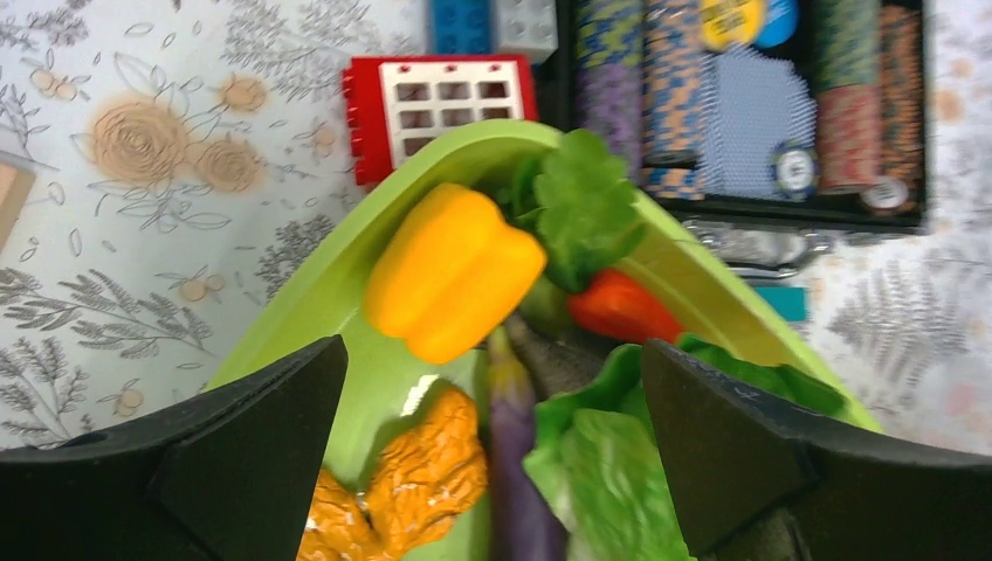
- width (the yellow pepper at (456,271)): 64 millimetres.
- estimated depth of the lime-green tray at (473,157): 228 millimetres.
